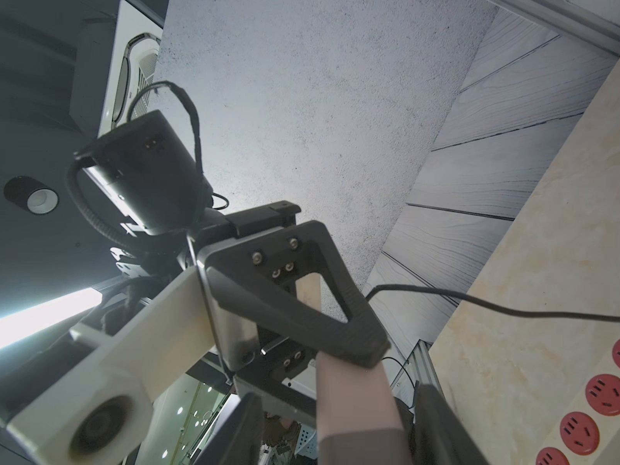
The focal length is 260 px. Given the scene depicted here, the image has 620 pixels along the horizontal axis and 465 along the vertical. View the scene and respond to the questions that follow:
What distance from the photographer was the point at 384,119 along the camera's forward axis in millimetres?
633

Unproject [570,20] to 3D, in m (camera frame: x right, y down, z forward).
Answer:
(0.494, -0.373, 0.488)

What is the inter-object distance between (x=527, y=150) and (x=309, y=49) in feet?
1.760

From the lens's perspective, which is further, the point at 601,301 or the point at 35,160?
the point at 35,160

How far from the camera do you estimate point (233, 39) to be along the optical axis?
667mm

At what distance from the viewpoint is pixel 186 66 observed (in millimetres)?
701

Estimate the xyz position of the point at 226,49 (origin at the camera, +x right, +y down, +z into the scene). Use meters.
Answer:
(-0.202, -0.414, 0.674)

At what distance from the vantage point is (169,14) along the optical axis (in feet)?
2.258

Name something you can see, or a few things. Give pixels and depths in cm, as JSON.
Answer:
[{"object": "power strip", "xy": [608, 394], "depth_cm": 22.1}]

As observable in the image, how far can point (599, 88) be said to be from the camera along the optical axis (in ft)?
1.651

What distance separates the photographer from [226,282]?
0.352ft

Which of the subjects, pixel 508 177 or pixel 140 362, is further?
pixel 508 177

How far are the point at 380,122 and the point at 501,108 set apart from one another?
258 millimetres

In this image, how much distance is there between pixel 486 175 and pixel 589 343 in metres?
0.402

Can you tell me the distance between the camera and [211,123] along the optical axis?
713 millimetres

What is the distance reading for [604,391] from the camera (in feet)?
0.737

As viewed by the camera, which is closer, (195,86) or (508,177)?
(508,177)
